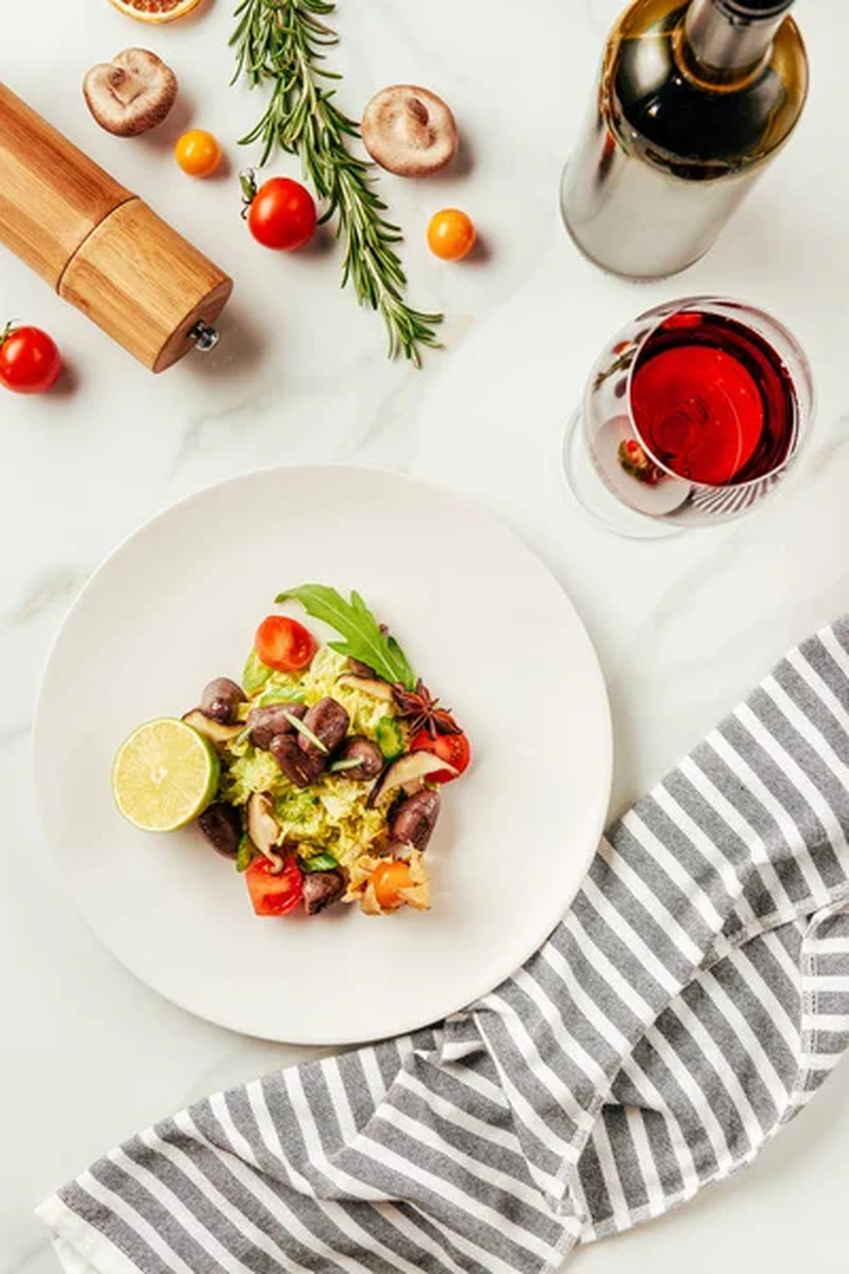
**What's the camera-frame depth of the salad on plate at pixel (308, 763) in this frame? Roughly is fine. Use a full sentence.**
From the lens, the salad on plate at pixel (308, 763) is about 81cm away.

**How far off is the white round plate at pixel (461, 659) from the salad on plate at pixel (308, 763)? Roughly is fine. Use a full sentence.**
The actual distance between the salad on plate at pixel (308, 763) and the white round plate at pixel (461, 659) is close to 9cm.

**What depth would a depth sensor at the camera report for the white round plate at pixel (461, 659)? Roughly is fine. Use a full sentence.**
The depth at the white round plate at pixel (461, 659) is 86cm.

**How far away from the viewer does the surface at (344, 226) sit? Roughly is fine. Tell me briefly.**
From the lens, the surface at (344, 226) is about 87cm away.

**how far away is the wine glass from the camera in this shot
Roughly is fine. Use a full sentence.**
From the viewpoint of this photo, the wine glass is 80cm away.

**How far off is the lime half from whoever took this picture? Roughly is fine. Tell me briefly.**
From the lens, the lime half is about 82cm away.

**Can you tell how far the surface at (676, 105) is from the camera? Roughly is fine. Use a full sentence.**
Seen from the camera, the surface at (676, 105) lies at a depth of 72cm.

